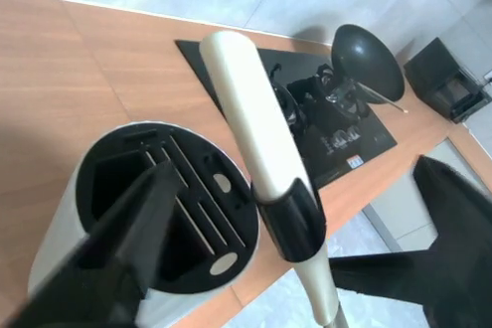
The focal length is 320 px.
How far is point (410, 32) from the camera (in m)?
1.463
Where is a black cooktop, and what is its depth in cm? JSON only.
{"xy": [355, 149], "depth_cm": 85.8}
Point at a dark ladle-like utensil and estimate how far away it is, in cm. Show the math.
Pixel: (364, 55)
Edges: (335, 35), (402, 95)
Apparent size = √((402 - 335)² + (95 - 35)²) = 90 px
Physical size ≈ 28.8 cm
Depth = focal length × physical size / apparent size = 320 × 28.8 / 90 = 102.4 cm
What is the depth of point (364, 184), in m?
0.811
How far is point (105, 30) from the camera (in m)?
0.548
